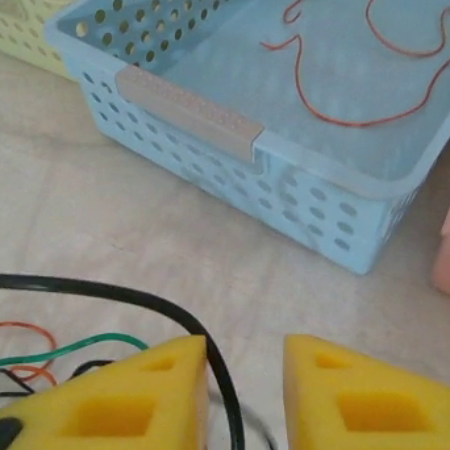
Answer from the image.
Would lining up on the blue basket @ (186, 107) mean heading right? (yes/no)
No
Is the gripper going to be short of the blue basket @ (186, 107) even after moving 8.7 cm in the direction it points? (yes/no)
Yes
